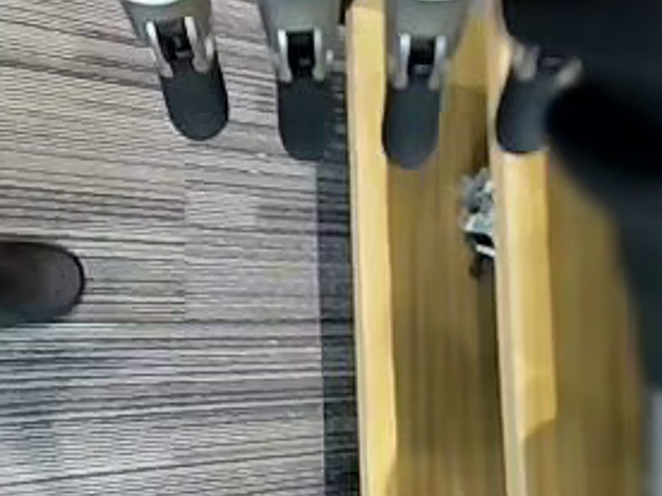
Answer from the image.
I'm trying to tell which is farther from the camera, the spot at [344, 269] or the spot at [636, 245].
spot at [344, 269]

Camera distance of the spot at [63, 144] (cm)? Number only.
62.3

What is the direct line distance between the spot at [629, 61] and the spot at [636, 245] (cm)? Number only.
1.6

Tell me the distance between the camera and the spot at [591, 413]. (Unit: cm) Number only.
45.5

